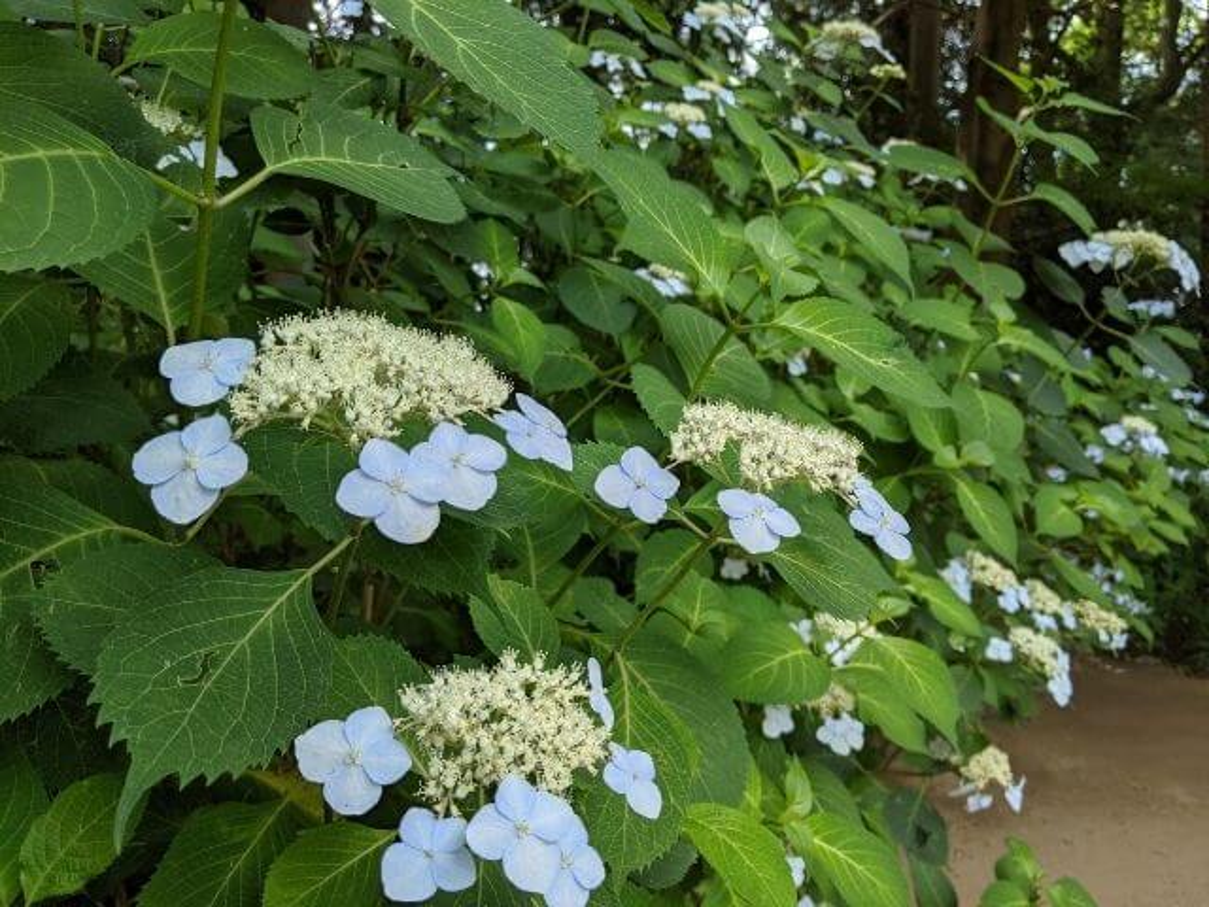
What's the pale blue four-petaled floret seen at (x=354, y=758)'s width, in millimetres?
About 34 millimetres, judging by the image.
